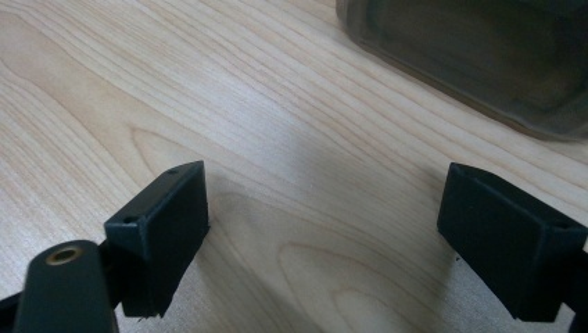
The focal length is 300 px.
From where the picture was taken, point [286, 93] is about 13 cm away.
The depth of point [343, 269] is 9 cm.
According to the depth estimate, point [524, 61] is 11 cm from the camera.
